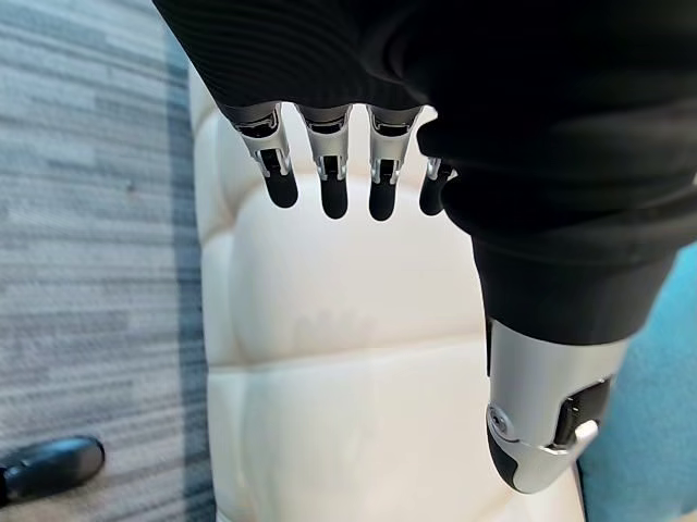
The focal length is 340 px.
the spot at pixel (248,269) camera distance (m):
0.360
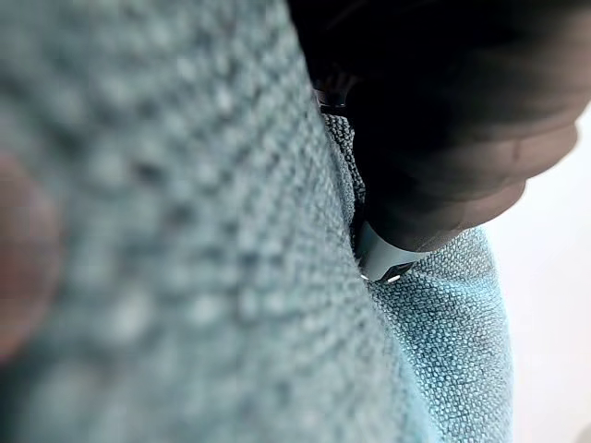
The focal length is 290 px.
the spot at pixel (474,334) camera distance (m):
0.092
